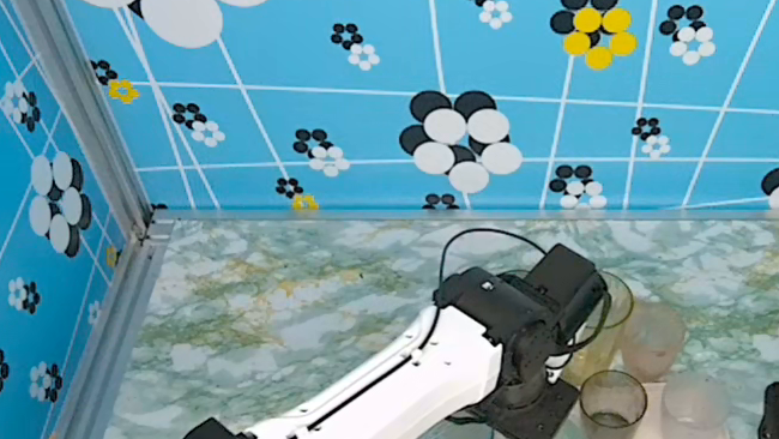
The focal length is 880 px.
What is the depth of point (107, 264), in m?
1.216
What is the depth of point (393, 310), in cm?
112.9
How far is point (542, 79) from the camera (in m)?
1.113
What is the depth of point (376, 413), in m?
0.542
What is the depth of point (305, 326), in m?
1.118
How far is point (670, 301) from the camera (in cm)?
113.5
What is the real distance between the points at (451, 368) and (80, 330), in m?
0.755
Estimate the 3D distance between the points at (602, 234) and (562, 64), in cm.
24.3
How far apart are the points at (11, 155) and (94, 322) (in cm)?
25.7
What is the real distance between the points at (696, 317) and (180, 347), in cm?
64.7
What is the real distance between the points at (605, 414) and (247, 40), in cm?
61.9
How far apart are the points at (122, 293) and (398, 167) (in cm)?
41.4
